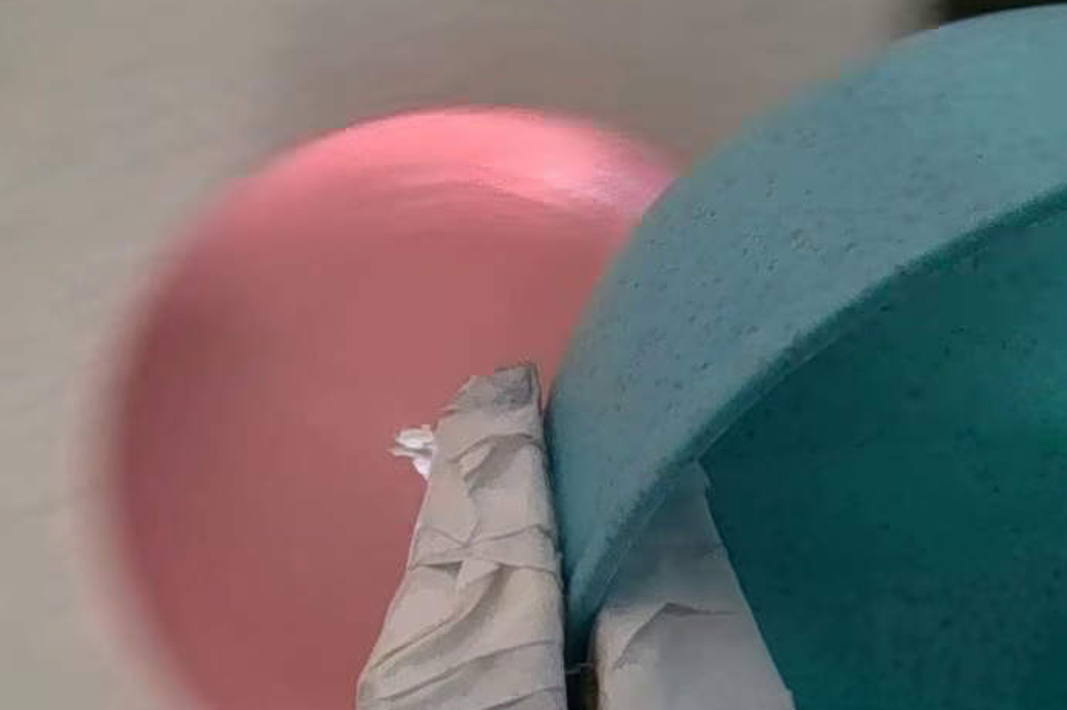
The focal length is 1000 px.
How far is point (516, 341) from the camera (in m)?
0.294
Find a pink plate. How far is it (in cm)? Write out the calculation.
Location: (386, 269)
Opposite edges: (172, 677), (477, 110)
Size in the image = √((477 - 172)² + (677 - 110)²) = 644 px
Physical size ≈ 18.0 cm
Distance = focal length × physical size / size in the image = 1000 × 18.0 / 644 = 28.0 cm
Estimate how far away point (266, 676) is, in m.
0.296
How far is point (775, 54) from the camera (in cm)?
29.5
